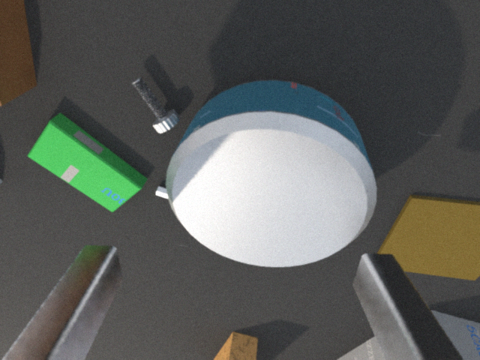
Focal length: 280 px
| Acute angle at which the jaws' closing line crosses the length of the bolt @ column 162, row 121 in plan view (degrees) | 60 |
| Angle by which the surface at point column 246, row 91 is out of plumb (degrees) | 0 |
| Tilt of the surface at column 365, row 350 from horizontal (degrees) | 90 |
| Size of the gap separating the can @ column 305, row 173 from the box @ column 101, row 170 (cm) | 2.8 |
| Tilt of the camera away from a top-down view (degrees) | 41 |
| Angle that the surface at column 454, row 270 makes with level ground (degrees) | 0 |
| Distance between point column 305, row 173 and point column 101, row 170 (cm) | 10.8 |
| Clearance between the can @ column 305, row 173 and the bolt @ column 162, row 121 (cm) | 0.5 |
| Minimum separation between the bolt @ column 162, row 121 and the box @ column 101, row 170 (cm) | 3.6 |
